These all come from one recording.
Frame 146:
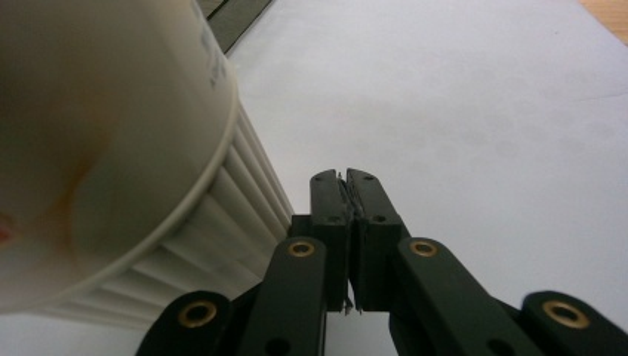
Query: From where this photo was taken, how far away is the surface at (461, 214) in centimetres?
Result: Around 15 centimetres.
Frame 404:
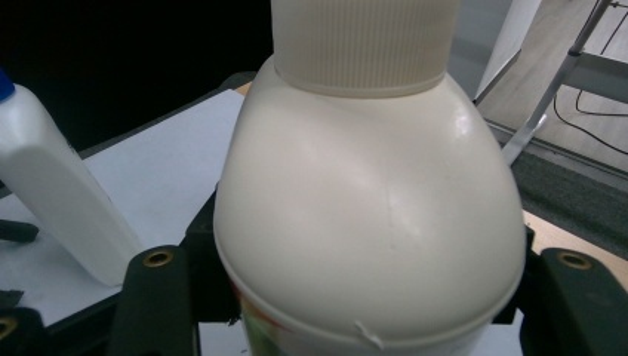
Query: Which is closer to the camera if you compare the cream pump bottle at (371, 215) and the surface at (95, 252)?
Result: The cream pump bottle at (371, 215).
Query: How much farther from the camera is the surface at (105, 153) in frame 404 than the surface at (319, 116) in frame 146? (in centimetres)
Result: 29 centimetres.
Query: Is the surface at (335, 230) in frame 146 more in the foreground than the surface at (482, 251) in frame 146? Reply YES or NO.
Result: YES.
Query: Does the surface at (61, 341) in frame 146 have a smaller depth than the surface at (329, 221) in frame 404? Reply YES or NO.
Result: NO.
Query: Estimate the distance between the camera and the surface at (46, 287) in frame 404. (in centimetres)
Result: Around 34 centimetres.
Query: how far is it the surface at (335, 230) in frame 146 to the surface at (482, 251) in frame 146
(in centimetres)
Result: Around 10 centimetres.
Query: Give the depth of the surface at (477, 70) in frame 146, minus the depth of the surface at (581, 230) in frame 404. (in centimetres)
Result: -94 centimetres.
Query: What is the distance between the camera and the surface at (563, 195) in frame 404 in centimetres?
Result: Around 126 centimetres.
